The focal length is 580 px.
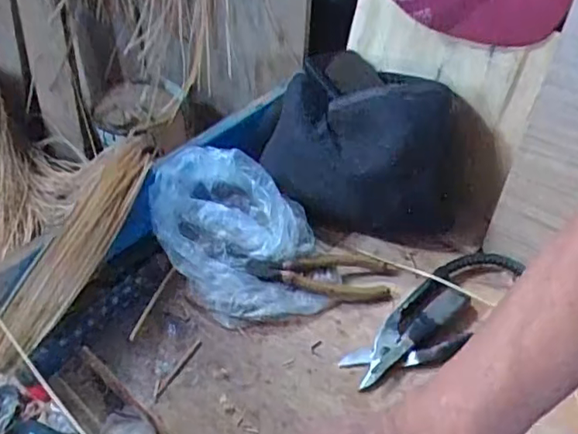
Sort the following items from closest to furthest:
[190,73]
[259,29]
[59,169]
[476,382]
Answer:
[476,382]
[259,29]
[190,73]
[59,169]

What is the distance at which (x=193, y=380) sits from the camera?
21.58 inches

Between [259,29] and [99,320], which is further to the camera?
[259,29]

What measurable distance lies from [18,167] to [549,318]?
4.028 ft

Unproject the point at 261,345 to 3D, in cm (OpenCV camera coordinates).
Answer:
(-2.7, 12.6, 57.0)

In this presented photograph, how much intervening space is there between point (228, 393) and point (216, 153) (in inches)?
10.19

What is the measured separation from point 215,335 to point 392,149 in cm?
28.2

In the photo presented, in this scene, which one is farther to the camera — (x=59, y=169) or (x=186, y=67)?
(x=59, y=169)

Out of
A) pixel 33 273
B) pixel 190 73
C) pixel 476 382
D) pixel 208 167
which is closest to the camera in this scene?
pixel 476 382

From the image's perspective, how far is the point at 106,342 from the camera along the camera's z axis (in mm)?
573

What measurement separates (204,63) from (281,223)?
47.5 cm

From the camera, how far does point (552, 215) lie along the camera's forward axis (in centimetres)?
58.8

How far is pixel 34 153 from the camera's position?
1.297 meters

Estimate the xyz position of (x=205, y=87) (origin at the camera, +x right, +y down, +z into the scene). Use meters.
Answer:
(-0.147, -0.228, 1.018)

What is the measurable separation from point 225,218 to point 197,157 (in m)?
0.076

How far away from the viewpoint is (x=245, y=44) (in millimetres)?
929

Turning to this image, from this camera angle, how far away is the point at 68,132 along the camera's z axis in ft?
4.242

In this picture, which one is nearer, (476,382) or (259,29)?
(476,382)

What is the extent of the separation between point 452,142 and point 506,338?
377 millimetres

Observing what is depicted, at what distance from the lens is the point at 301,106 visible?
65.6 centimetres

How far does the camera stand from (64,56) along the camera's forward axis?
1.201 metres

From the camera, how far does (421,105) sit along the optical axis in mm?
630

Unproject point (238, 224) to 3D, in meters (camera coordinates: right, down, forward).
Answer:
(-0.055, 0.008, 0.627)
